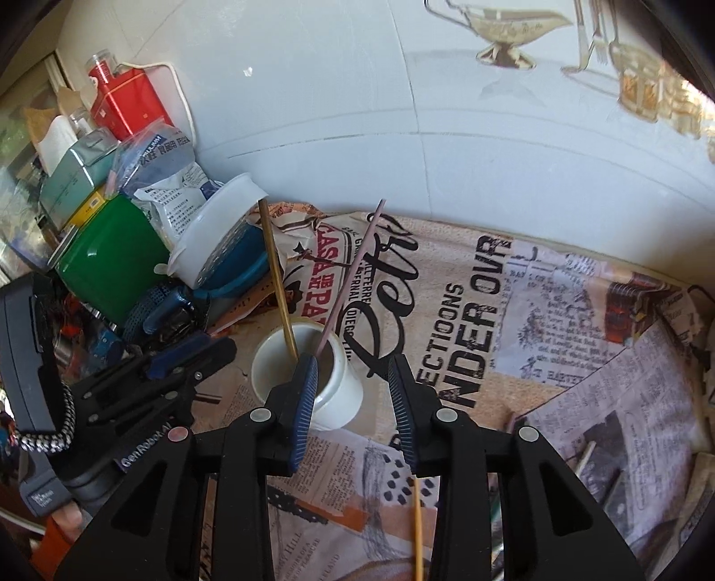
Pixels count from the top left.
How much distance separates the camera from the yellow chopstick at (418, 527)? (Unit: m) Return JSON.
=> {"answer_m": 0.182}
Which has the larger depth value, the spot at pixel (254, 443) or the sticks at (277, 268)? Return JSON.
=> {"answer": "sticks at (277, 268)"}
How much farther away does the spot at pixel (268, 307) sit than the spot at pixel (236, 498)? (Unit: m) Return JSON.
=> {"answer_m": 0.354}
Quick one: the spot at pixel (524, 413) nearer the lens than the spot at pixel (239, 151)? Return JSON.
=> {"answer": true}
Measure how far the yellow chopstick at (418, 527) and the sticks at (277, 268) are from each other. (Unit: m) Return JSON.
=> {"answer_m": 0.274}
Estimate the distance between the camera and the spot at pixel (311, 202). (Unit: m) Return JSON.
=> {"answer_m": 0.417}
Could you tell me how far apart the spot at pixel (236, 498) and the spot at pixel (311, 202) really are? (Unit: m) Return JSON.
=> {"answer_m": 0.420}
